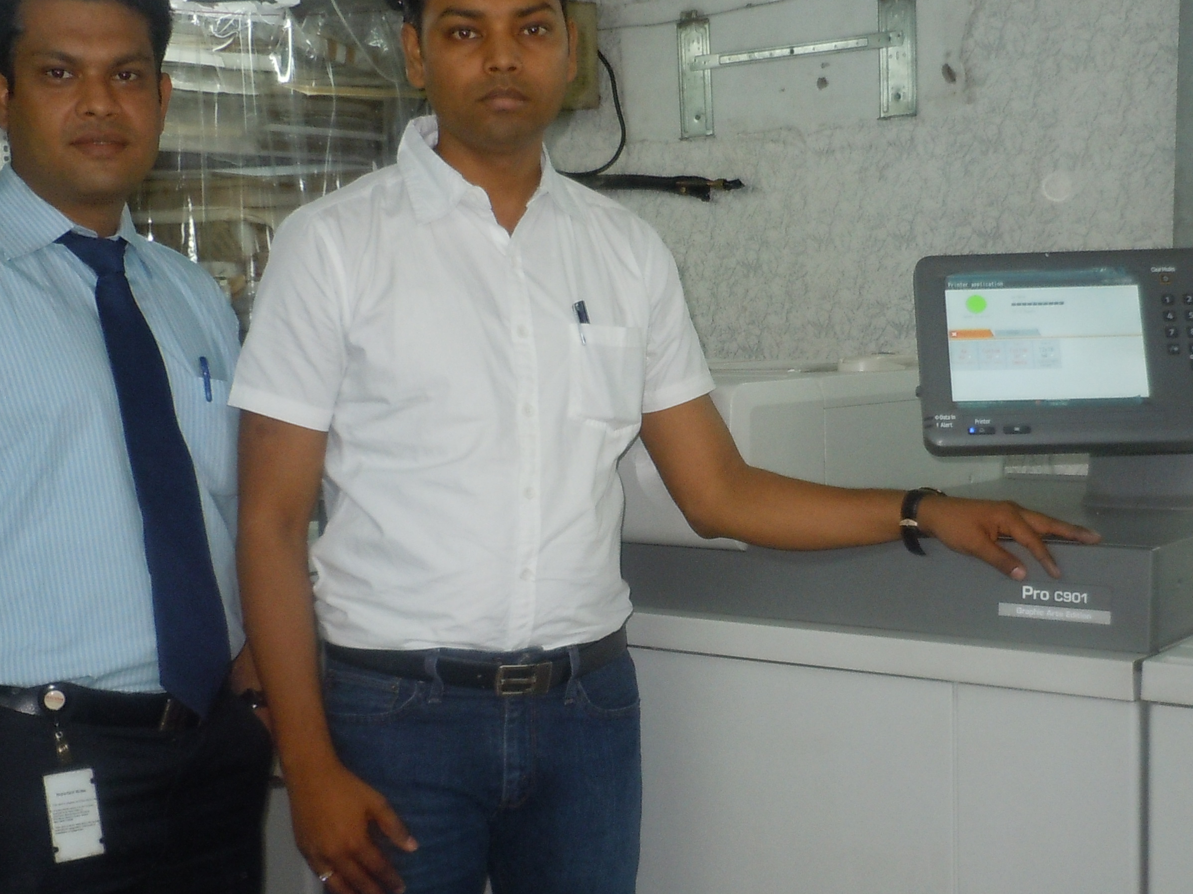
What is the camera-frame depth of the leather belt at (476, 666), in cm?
174.0
